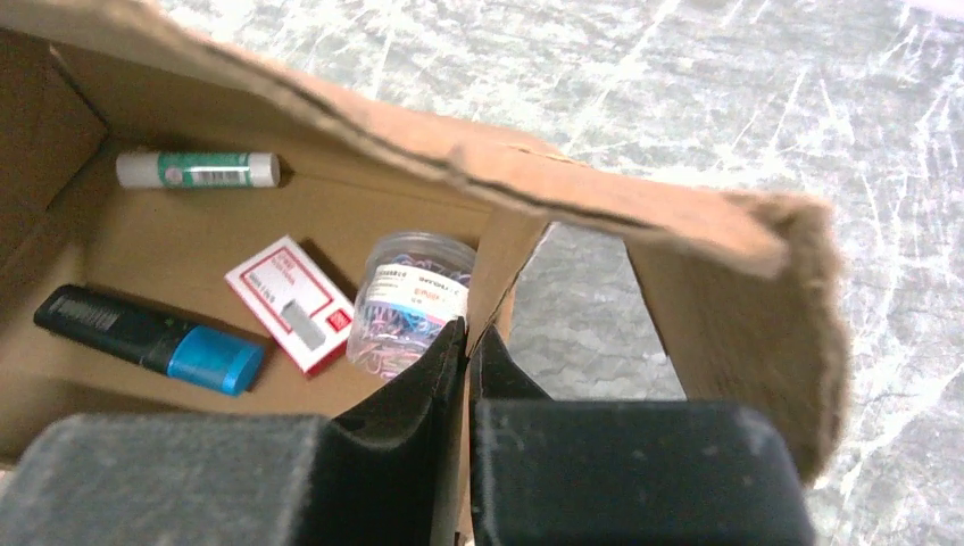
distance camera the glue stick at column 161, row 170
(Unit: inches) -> 10.7 in.
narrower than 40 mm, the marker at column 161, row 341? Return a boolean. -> True
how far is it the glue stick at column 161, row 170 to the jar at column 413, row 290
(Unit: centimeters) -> 17.0 cm.
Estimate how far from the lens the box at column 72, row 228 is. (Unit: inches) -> 10.5 in.
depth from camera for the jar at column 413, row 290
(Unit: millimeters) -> 217 mm.
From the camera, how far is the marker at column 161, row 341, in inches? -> 9.0 in.
